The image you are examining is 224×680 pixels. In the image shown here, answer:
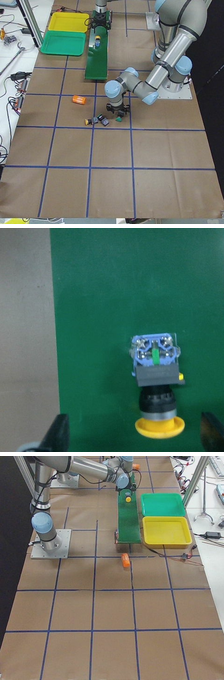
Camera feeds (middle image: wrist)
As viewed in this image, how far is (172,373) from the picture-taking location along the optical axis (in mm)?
166

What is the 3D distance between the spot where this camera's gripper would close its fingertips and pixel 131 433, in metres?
0.03

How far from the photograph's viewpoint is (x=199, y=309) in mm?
177

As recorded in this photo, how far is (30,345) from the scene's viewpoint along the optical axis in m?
0.26

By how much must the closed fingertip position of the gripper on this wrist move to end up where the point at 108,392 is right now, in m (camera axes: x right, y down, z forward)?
(-0.019, -0.015, 0.021)

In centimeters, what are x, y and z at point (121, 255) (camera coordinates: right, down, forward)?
(0.7, -6.9, 17.5)

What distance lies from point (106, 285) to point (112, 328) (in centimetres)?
3.5

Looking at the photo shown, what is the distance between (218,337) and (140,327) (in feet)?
0.22

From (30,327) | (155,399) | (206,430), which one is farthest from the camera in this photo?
(30,327)

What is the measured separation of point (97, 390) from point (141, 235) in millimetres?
133

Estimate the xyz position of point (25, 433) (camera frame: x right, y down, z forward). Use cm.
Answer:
(-10.4, 11.1, 26.1)

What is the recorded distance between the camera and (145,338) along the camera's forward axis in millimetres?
172

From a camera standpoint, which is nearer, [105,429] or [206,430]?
[206,430]

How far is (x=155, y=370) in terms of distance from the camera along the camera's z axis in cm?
16.5

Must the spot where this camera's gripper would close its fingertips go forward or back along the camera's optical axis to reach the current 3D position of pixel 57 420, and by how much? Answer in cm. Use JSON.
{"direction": "back", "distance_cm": 2.4}

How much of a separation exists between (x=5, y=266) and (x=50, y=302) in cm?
6.6

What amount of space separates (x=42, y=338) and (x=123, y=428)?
139mm

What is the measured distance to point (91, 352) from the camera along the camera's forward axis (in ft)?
0.59

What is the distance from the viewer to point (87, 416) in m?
0.18

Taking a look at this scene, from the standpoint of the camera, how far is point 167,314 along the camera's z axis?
0.18m

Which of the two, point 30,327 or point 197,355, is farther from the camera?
point 30,327

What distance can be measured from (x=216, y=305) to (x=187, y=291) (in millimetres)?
27

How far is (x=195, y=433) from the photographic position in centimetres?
18.3

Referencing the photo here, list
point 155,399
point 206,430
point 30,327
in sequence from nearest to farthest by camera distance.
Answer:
1. point 206,430
2. point 155,399
3. point 30,327

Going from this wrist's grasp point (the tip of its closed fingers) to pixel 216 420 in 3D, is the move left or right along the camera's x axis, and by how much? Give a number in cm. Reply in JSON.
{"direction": "right", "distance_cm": 4.7}

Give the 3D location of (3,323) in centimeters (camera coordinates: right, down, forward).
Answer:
(-12.6, -1.9, 25.4)
